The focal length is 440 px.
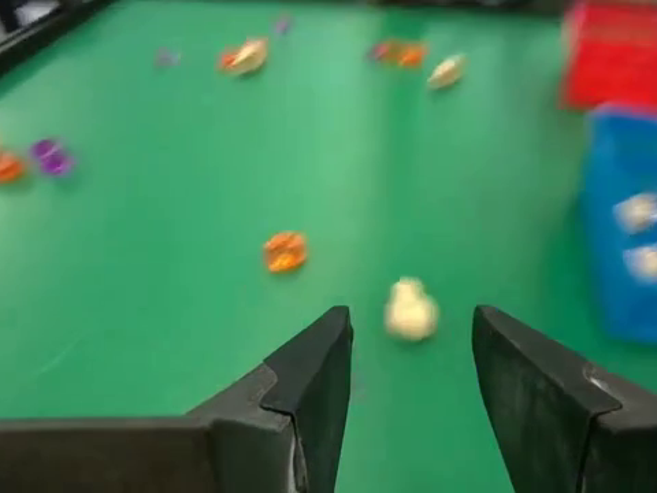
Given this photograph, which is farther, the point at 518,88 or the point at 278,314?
the point at 518,88

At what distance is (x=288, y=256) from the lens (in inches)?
10.30

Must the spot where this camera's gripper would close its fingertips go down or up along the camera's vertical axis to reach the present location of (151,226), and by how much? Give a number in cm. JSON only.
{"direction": "up", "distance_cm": 3.2}

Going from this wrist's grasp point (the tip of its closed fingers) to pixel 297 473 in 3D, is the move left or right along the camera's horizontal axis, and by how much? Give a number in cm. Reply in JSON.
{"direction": "left", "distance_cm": 2.5}

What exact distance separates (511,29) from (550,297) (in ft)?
1.32

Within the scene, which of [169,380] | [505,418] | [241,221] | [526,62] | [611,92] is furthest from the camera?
[526,62]

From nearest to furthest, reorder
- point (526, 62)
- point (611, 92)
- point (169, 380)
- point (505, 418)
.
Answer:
point (505, 418) < point (169, 380) < point (611, 92) < point (526, 62)

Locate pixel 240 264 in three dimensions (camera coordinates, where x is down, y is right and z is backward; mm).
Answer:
(11, -50, -261)

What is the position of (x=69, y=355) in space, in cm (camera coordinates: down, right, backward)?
(5.2, -12.4, -22.4)

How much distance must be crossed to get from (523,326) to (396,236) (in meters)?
0.18

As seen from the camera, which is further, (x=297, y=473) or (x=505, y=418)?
(x=505, y=418)

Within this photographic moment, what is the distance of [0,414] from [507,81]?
44.5 cm

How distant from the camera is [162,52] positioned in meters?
0.47

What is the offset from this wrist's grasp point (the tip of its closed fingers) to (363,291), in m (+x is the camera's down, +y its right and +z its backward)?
(0.004, -0.001, -0.134)

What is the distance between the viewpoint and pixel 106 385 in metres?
0.21

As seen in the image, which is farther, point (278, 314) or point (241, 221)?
point (241, 221)

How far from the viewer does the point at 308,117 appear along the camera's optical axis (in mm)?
377

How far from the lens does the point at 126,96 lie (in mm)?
408

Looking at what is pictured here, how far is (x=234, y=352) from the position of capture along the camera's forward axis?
21.8 cm

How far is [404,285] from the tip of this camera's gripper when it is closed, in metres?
0.12

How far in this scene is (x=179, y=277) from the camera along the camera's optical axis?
25.6 centimetres

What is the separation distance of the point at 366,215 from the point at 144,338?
145 millimetres

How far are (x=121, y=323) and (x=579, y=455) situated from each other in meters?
0.23

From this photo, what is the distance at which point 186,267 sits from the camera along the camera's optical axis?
0.26 m

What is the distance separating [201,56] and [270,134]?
0.16 meters

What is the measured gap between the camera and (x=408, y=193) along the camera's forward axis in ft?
0.99

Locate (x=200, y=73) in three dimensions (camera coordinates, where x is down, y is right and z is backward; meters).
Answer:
(-0.165, -0.120, -0.435)
